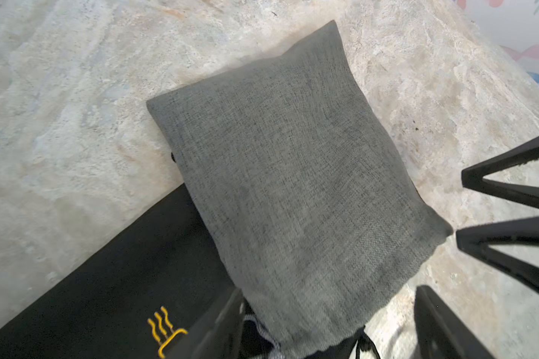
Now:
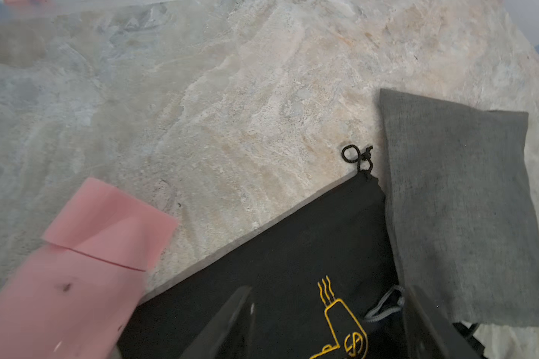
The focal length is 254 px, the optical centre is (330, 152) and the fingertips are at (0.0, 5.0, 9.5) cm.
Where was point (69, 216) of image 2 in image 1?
out of view
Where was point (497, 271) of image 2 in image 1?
[348, 253]
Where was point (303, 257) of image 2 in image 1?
[122, 296]
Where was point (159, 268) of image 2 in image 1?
out of view
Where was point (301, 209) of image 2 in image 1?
[110, 243]
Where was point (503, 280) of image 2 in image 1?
[362, 250]
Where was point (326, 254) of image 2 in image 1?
[157, 282]
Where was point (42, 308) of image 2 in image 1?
out of view
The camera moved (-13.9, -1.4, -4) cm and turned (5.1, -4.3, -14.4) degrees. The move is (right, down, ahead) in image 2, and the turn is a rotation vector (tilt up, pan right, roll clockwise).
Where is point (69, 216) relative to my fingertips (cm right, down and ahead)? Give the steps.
Same point in image 1: out of view, so can't triangulate
Estimated depth ≈ 15.2 cm
Right of the camera ≈ -15.7 cm
Down from the camera ≈ 3.6 cm
From the fingertips = (right, down, depth) − fingertips = (-15.7, 3.6, 15.2) − (0.0, 5.0, 9.5) = (-15.7, -1.4, 5.7) cm
Is that point where the fingertips would close? no
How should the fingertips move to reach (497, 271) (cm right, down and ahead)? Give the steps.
Same point in image 1: (348, 253)
Lens distortion: small
With the camera's turn undone = (348, 253) rotated by (-5.1, 4.3, 14.4) degrees = (338, 284)
Shift in x = 338 − 497 = -159 px
Pixels from centre = 338 − 330 = 8 px
Depth = (focal length × move right − pixels from centre × move ahead) / shift = (254 × (-13.9) − 8 × (-4)) / (-159) = (-3530.6 − (-32)) / (-159) = -3498.6 / (-159) = 22.0 cm
Right of the camera ≈ 14.5 cm
Down from the camera ≈ 9.7 cm
From the fingertips = (right, down, depth) − fingertips = (14.5, 9.7, 22.0) − (0.0, 5.0, 9.5) = (14.5, 4.7, 12.5) cm
Is that point where the fingertips would close? no
